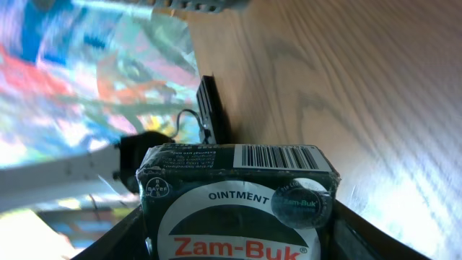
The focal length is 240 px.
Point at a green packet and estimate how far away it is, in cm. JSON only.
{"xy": [238, 198], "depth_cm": 7.2}
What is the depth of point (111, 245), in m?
0.06
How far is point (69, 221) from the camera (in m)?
1.38
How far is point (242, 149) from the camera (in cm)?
8.2
